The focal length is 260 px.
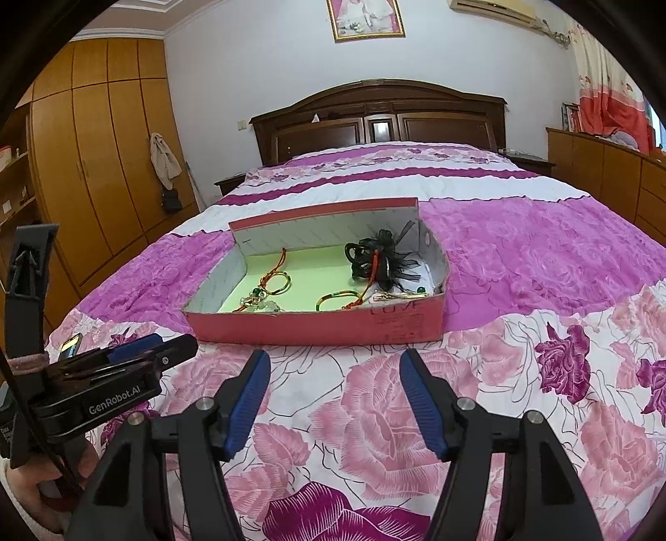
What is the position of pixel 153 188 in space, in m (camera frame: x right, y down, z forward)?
(-1.563, -0.879, 1.683)

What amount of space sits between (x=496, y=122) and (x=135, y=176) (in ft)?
9.569

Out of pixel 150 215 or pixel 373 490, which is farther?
pixel 150 215

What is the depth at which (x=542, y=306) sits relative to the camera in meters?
0.216

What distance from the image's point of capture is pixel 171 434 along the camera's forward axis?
60 mm

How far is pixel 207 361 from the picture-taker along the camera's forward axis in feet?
0.797

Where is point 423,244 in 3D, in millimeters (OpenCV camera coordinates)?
(116, -58, 312)

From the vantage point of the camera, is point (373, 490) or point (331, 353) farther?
point (331, 353)

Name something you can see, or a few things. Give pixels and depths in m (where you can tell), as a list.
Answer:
- wardrobe (96, 167)
- dark wooden headboard (379, 121): 1.561 m
- shallow red cardboard box (316, 329): 0.222 m

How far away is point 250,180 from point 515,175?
1.324 meters

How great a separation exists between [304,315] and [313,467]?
12.1cm

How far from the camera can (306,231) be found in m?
0.347

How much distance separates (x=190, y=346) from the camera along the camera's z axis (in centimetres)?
17.0

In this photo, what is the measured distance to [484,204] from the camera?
48.0cm

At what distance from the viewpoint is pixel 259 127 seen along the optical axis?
175.9 centimetres

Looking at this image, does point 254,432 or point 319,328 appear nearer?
point 254,432

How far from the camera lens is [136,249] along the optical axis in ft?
5.302

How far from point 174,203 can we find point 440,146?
2.200 meters
